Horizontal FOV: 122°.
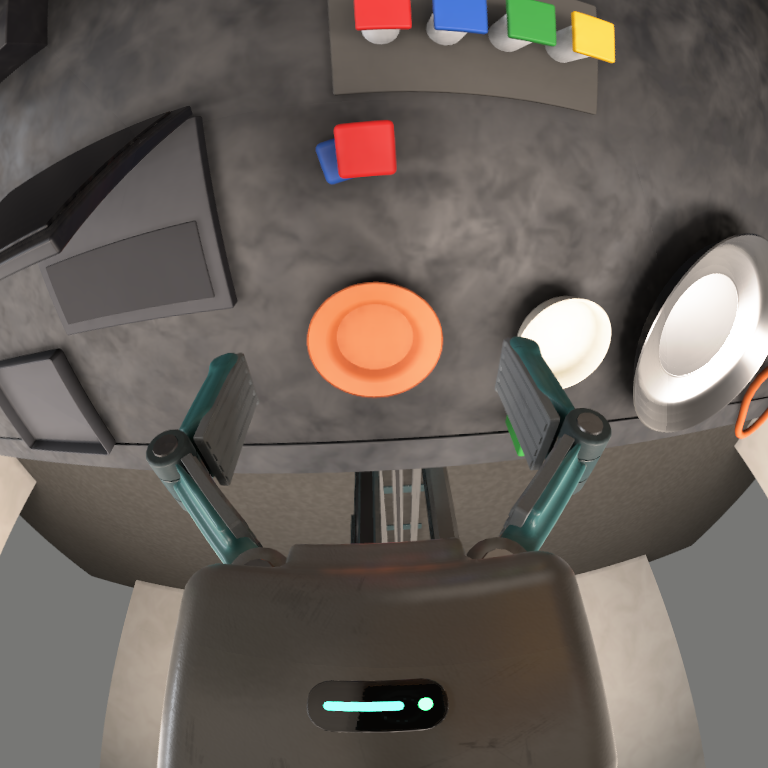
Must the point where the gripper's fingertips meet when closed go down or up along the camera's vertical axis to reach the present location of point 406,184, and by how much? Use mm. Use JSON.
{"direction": "up", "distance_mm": 157}

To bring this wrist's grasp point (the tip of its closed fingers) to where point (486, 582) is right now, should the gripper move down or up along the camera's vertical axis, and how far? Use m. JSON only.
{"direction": "down", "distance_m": 0.037}

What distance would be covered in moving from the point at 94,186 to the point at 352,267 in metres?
0.223

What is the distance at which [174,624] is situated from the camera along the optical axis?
2965 mm

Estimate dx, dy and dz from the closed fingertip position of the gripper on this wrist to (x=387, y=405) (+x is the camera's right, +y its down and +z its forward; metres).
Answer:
(0.008, 0.030, 0.278)

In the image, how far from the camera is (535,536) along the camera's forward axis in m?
0.074

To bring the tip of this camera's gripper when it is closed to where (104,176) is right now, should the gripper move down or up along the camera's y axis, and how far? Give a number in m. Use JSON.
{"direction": "up", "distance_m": 0.101}

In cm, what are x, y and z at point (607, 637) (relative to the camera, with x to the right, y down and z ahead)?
(238.8, 270.9, 266.0)

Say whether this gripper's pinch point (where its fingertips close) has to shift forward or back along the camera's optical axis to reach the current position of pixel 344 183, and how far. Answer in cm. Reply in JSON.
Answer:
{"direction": "forward", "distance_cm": 12.6}

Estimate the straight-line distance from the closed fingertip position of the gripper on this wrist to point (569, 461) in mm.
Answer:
78

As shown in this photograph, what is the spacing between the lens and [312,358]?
34.8cm

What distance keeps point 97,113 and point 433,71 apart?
0.298 m

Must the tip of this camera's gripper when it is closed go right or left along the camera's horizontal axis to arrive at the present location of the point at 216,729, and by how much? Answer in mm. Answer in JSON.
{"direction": "left", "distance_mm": 20}

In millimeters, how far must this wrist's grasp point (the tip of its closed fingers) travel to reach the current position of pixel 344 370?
231

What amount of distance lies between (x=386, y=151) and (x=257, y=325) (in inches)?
8.42

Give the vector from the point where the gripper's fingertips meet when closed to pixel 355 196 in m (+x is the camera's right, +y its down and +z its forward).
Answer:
(-0.020, -0.149, 0.133)

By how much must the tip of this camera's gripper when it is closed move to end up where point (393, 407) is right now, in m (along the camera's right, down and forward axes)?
(0.015, 0.033, 0.280)

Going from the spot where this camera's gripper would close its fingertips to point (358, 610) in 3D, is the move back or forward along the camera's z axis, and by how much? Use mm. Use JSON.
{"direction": "back", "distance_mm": 90}

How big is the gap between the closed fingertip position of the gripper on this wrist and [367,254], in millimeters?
199

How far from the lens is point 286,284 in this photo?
0.317 metres
